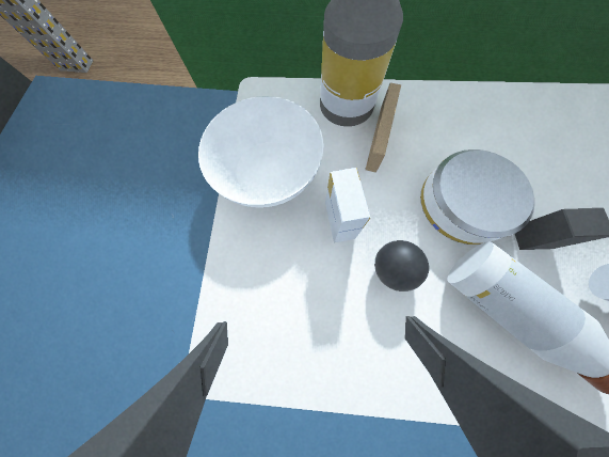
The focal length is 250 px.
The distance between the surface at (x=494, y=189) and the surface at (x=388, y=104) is 12.4 centimetres.
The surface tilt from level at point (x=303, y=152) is 51 degrees.
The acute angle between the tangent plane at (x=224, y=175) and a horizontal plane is 54 degrees.
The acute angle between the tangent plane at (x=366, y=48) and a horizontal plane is 89 degrees.
